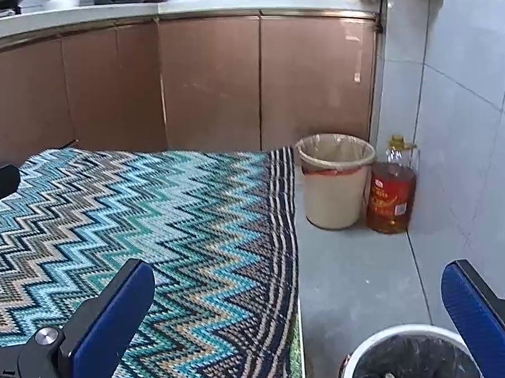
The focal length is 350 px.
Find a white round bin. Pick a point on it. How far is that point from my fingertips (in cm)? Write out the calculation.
Where the fingertips would meet: pixel (301, 259), depth ≈ 12.9 cm
White round bin: pixel (330, 180), depth ≈ 114.3 cm
Ahead = object depth - fingertip depth = 114.3 - 12.9 = 101.4 cm
Right of the fingertips ≈ 10.4 cm
Down from the fingertips ≈ 1.6 cm
Total distance = √(ahead² + right² + down²) = √(101.4² + 10.4² + 1.6²) = 101.9 cm
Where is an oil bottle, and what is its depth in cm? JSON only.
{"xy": [392, 193], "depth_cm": 116.0}
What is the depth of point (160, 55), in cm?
134.6
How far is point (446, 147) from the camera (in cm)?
88.0
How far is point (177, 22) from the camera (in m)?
1.28
